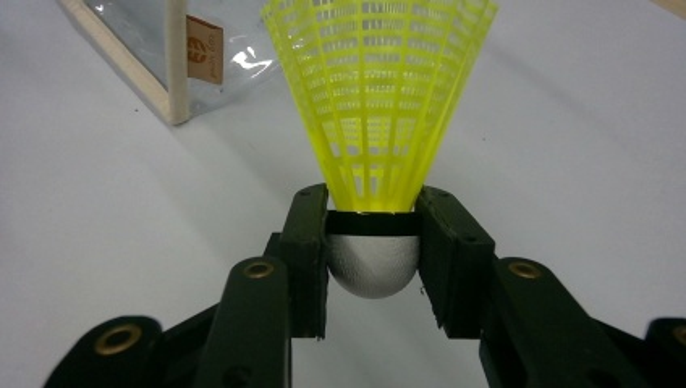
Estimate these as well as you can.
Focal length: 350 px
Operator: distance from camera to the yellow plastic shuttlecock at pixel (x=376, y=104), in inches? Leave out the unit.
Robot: 3.2
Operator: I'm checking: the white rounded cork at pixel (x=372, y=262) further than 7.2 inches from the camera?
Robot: no
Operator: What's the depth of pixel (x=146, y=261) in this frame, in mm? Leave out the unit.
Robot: 165
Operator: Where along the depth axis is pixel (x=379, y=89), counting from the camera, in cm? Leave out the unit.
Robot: 8.0
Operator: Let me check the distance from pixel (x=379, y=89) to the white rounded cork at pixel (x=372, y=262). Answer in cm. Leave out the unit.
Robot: 4.2
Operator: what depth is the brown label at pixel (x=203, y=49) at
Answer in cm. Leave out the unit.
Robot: 17.0
